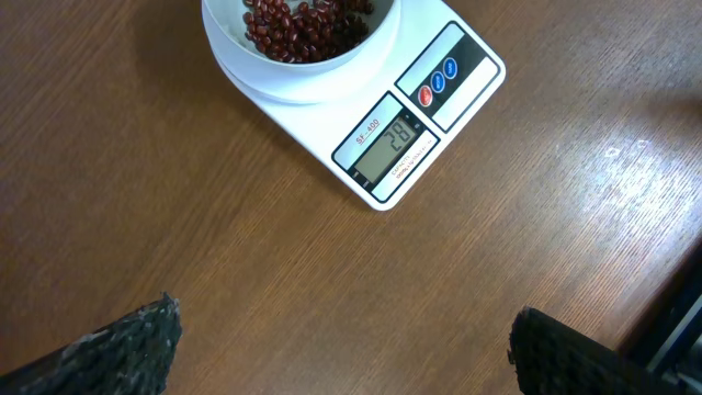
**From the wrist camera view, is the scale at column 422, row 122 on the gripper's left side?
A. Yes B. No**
B. No

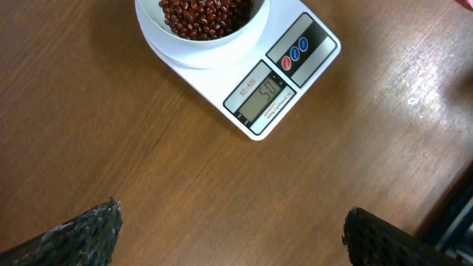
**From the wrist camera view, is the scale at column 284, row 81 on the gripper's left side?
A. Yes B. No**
B. No

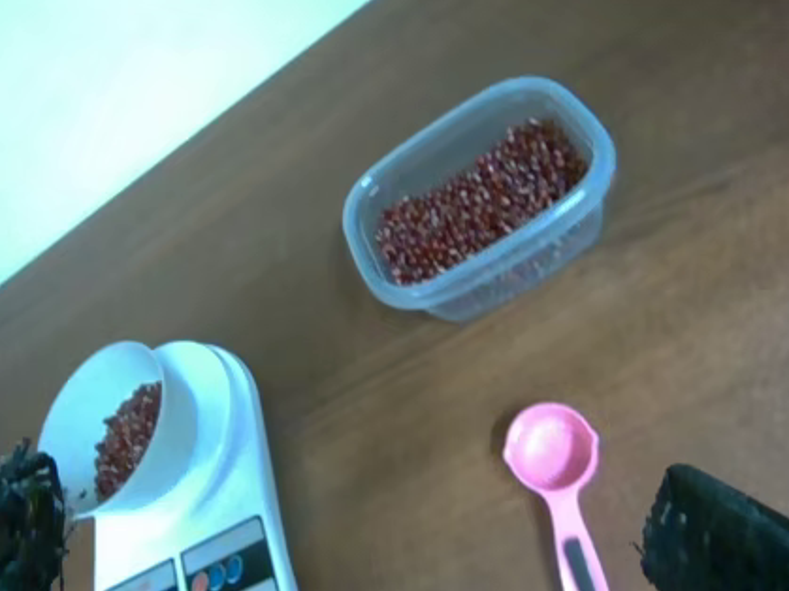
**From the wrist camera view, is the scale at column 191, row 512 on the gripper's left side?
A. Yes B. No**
A. Yes

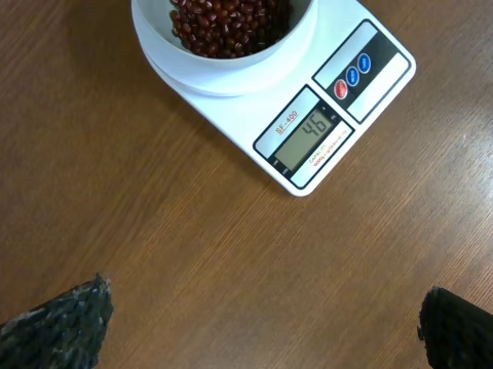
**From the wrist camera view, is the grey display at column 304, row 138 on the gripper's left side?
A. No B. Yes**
A. No

